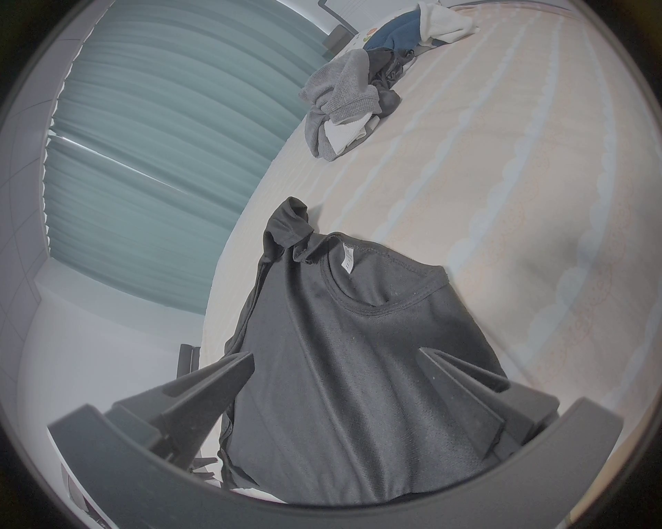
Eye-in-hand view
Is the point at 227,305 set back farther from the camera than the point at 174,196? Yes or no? no
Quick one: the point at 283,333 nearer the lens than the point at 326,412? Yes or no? no
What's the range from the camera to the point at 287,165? around 63.0 centimeters
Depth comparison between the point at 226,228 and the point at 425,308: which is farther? the point at 226,228
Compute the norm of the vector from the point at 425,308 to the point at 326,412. around 13.6 centimeters
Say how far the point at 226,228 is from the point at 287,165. around 123.4 centimeters
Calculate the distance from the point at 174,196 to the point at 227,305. around 135.8 centimeters
